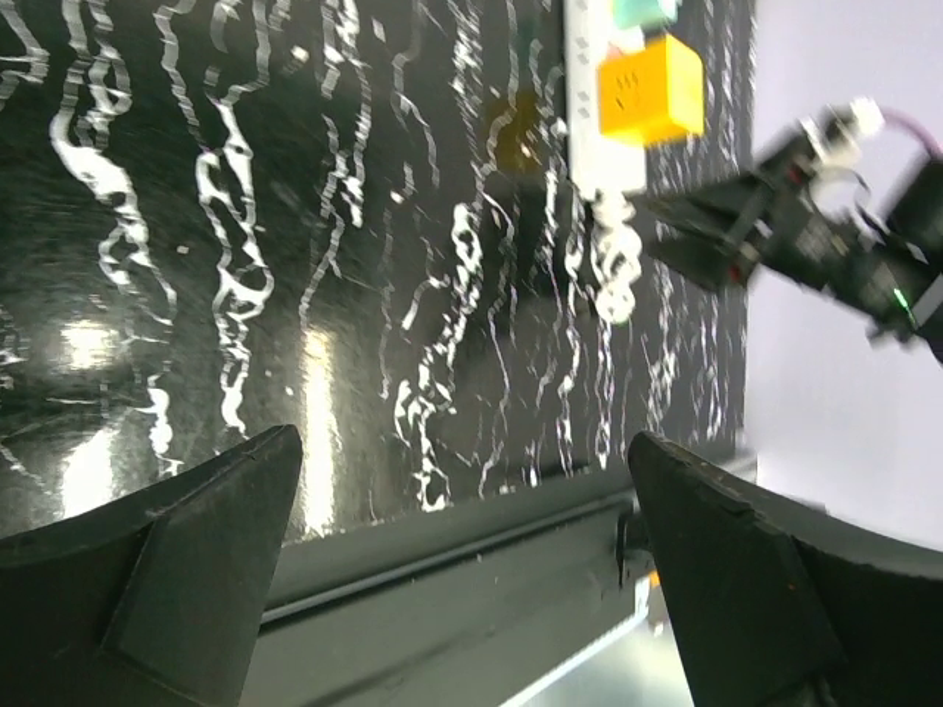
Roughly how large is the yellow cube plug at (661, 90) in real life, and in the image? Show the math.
Real span ≈ 7.9 cm
Edges: (600, 93), (703, 89)
Span in pixels = √((703 − 600)² + (93 − 89)²) = 103 px
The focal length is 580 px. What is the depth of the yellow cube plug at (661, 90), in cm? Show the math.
Depth = focal length × real span ÷ span in pixels = 580 × 7.9 ÷ 103 = 44.5 cm
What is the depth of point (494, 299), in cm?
41.5
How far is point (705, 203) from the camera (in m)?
0.437
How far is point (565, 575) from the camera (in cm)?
49.0
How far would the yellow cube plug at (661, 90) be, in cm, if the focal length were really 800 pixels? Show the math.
Depth = focal length × real span ÷ span in pixels = 800 × 7.9 ÷ 103 = 61.4 cm
